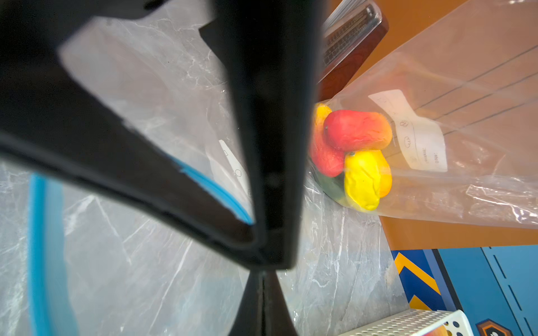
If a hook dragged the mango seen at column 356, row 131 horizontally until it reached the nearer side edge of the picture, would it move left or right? right
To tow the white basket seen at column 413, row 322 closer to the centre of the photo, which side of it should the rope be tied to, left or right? left
